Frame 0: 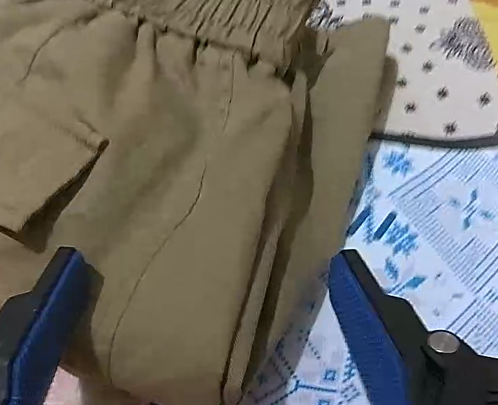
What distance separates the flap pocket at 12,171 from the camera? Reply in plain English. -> 5.1 inches or so.
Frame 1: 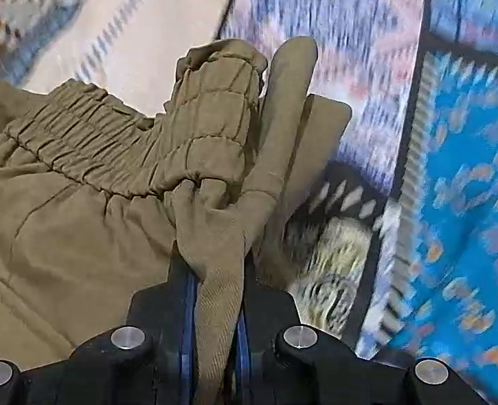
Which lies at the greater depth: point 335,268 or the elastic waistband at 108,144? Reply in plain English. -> It's point 335,268.
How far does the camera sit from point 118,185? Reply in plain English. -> Maybe 5.7 inches.
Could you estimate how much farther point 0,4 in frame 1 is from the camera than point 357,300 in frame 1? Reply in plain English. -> Estimated 15.4 inches.
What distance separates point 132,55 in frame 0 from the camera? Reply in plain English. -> Point 132,55 in frame 0 sits about 6.4 inches away.
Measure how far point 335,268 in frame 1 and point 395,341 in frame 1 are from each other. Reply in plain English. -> I get 1.8 inches.
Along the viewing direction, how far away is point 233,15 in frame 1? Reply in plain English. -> I'd say 12.5 inches.
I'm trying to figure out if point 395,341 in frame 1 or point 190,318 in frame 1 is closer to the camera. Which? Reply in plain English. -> Point 190,318 in frame 1 is closer to the camera.
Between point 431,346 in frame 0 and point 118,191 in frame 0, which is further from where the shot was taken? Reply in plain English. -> Point 118,191 in frame 0, I'd say.
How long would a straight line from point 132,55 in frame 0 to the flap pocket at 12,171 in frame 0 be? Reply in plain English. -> It comes to 2.7 inches.
